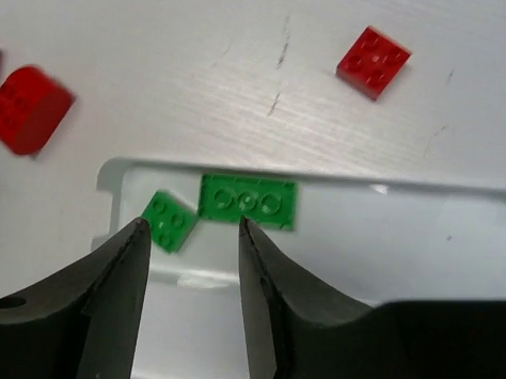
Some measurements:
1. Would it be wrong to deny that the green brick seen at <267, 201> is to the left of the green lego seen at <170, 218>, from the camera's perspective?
no
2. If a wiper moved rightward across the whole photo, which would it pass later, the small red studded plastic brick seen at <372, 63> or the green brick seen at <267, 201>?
the small red studded plastic brick
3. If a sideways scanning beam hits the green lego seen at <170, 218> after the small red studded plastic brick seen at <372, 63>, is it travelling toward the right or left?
left
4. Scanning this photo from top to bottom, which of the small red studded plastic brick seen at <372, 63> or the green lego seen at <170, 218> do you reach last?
the green lego
